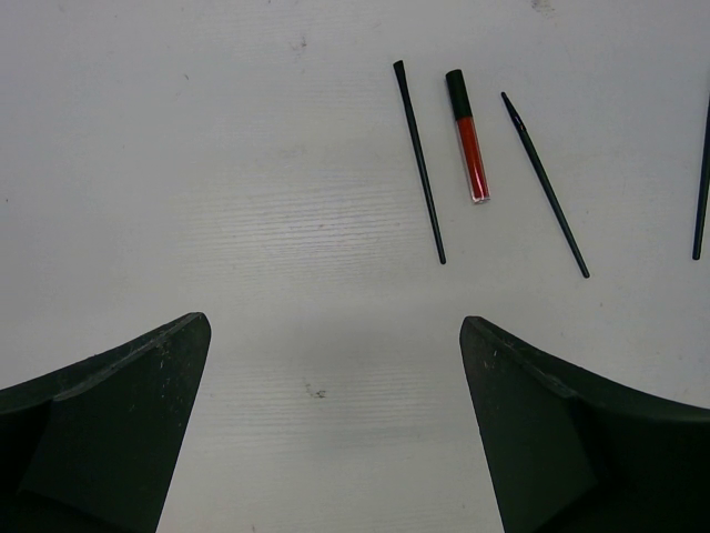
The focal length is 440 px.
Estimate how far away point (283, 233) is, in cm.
33.6
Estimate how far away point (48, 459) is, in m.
0.073
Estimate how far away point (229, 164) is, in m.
0.336
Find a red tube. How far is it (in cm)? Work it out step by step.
Pixel: (467, 130)
Endpoints: (464, 117), (482, 201)
Size in the image = sqrt((482 - 464)**2 + (201 - 117)**2) = 86 px
Physical size ~ 6.6 cm
Distance from the camera = focal length * physical size / size in the image = 440 * 6.6 / 86 = 33.8 cm
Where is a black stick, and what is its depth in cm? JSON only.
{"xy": [401, 63], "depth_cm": 33.8}
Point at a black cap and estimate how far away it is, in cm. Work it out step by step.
Pixel: (455, 78)
Endpoints: (452, 72), (464, 117)
Size in the image = sqrt((464 - 452)**2 + (117 - 72)**2) = 47 px
Physical size ~ 3.6 cm
Distance from the camera = focal length * physical size / size in the image = 440 * 3.6 / 47 = 33.7 cm
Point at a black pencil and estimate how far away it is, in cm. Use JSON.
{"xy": [516, 119], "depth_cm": 33.8}
